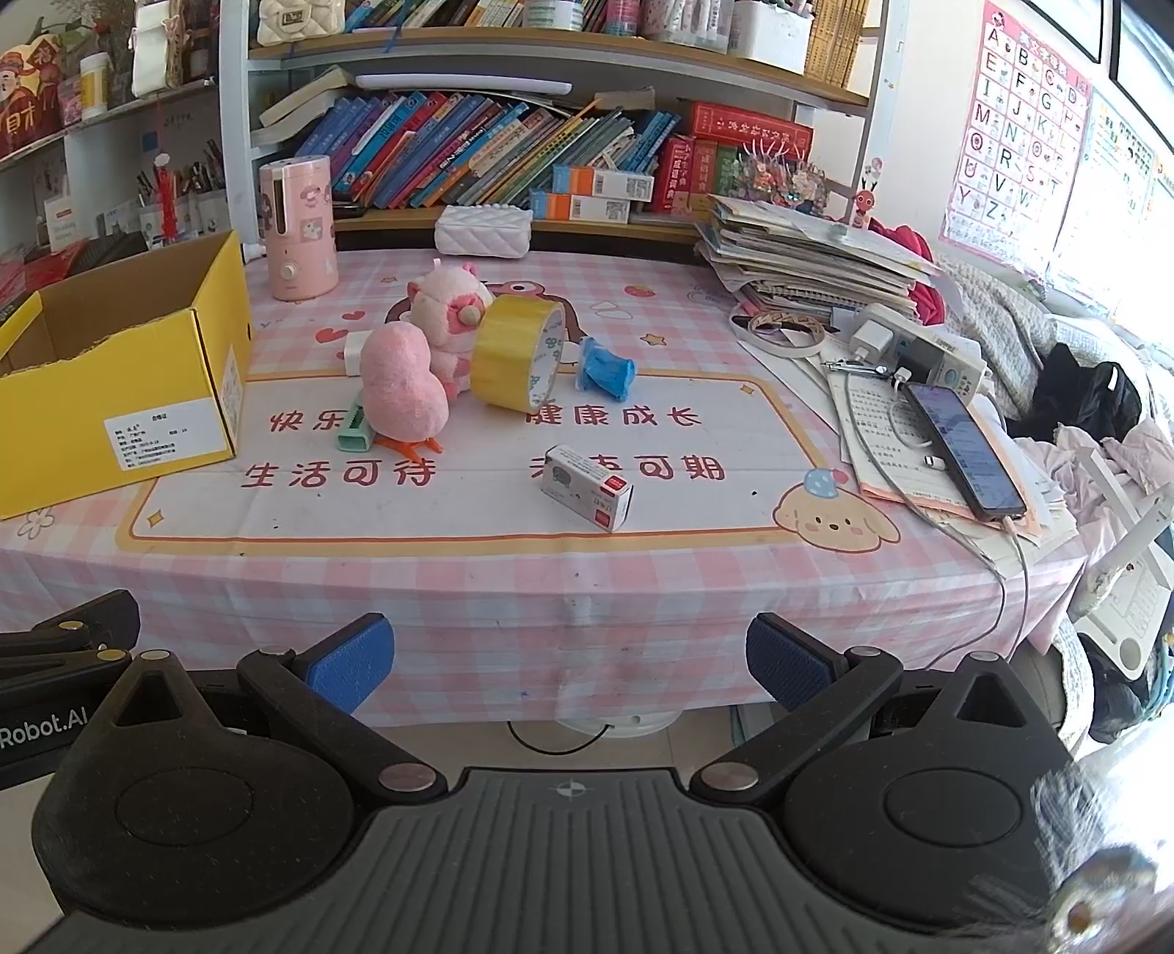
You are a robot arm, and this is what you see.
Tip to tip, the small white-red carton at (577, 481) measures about 6 centimetres.
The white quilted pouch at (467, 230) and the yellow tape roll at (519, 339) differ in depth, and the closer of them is the yellow tape roll.
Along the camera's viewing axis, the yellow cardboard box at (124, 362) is 25 centimetres out.
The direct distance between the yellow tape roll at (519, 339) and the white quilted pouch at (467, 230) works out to 37 centimetres.
